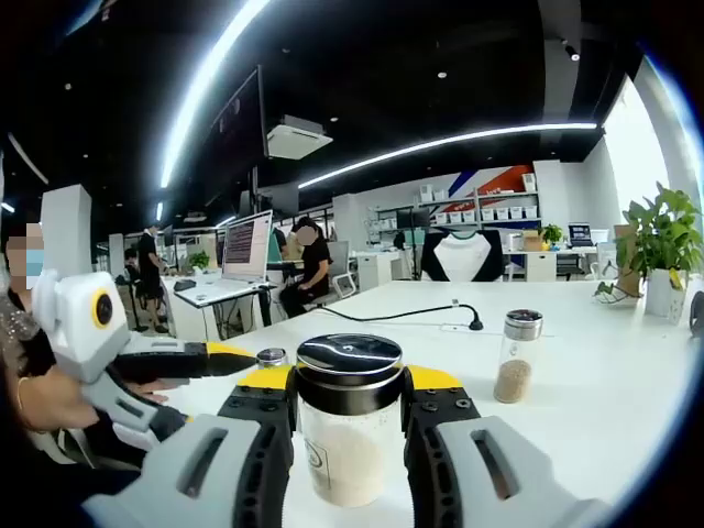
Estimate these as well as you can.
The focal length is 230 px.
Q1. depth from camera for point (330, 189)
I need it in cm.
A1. 567.8 cm

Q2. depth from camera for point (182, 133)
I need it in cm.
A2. 208.4 cm

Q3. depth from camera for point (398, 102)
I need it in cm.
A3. 248.2 cm

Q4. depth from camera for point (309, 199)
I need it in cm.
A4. 566.5 cm

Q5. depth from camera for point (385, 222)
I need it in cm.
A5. 554.3 cm

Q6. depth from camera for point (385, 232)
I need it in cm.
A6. 554.9 cm

